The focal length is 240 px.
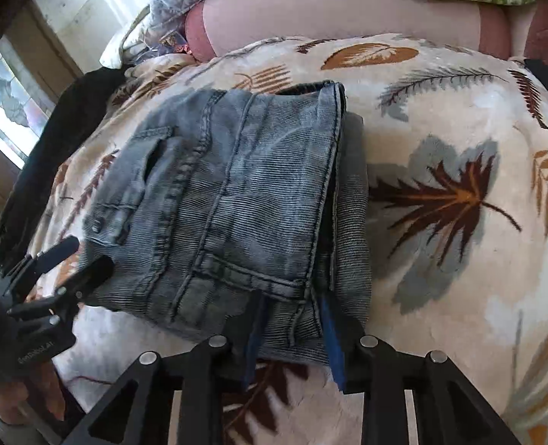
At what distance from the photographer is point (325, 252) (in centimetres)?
12.0

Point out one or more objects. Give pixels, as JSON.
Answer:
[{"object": "window", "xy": [11, 96]}]

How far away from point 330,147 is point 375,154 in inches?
2.48

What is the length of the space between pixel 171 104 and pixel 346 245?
211mm

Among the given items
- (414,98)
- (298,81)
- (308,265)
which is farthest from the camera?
(298,81)

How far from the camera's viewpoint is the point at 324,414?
9.6cm

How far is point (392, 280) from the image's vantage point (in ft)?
0.407

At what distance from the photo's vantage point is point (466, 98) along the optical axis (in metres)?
0.171

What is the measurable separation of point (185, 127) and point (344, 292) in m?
0.180

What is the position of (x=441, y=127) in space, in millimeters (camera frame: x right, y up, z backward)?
(153, 92, -165)

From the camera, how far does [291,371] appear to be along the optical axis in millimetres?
115

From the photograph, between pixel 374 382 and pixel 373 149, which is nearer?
pixel 374 382

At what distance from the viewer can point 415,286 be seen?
0.384ft

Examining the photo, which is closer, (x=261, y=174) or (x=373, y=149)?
(x=261, y=174)

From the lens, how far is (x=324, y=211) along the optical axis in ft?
0.407

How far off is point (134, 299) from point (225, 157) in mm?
114

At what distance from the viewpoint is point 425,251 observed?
12.4 cm

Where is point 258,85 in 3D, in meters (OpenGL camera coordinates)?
(-0.024, 0.188, -0.282)
